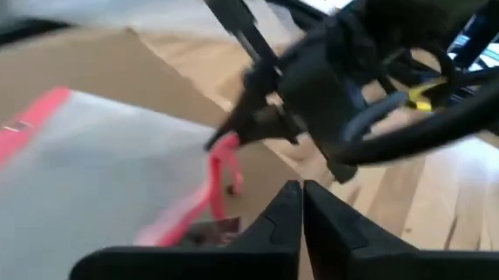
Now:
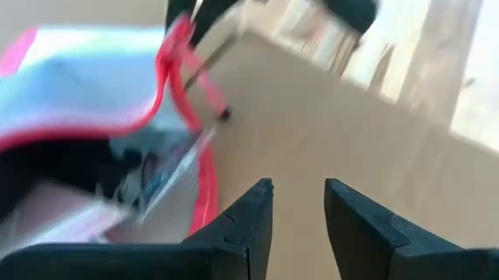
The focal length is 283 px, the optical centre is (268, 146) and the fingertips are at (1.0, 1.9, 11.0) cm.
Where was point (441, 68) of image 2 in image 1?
[392, 211]
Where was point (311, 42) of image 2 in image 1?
[303, 164]
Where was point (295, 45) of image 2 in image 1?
[293, 163]
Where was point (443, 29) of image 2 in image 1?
[395, 183]
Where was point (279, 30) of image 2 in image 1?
[281, 151]
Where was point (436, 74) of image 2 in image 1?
[388, 216]
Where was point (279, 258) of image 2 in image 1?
out of view
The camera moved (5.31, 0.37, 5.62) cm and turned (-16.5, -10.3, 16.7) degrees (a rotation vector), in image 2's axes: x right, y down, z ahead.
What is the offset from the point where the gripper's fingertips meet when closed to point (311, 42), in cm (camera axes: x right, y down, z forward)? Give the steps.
In image 1: (303, 164)
Lens distortion: small
Corrected for the turn = (303, 164) rotated by (16.5, 10.3, -16.7) degrees = (350, 62)
Disparity in x = 350 - 311 = 39 px
Pixels from centre = 350 - 268 = 82 px
Depth = (focal length * move right - pixels from centre * move ahead) / disparity = (283 * 5.31 - 82 * 5.62) / 39 = (1502.73 - 460.84) / 39 = 1041.89 / 39 = 26.7 cm
Right of the camera = (x - centre x) * depth / focal length = (311 - 268) * 26.7 / 283 = 4.1 cm
Down from the camera = (y - centre y) * depth / focal length = (42 - 146) * 26.7 / 283 = -9.8 cm
Offset = (right, down, depth) - fingertips = (4.1, -9.8, 26.7) - (1.0, 1.9, 11.0) = (3.1, -11.7, 15.7) cm
Between the fingers? no
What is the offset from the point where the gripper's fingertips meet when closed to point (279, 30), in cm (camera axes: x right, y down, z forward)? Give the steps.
In image 1: (281, 151)
Lens distortion: small
Corrected for the turn = (281, 151) rotated by (16.5, 10.3, -16.7) degrees = (323, 56)
Disparity in x = 323 - 279 = 44 px
Pixels from centre = 323 - 268 = 55 px
Depth = (focal length * move right - pixels from centre * move ahead) / disparity = (283 * 5.31 - 55 * 5.62) / 44 = (1502.73 - 309.1) / 44 = 1193.63 / 44 = 27.1 cm
Right of the camera = (x - centre x) * depth / focal length = (279 - 268) * 27.1 / 283 = 1.1 cm
Down from the camera = (y - centre y) * depth / focal length = (30 - 146) * 27.1 / 283 = -11.1 cm
Offset = (right, down, depth) - fingertips = (1.1, -11.1, 27.1) - (1.0, 1.9, 11.0) = (0.1, -13.0, 16.1) cm
Between the fingers? no
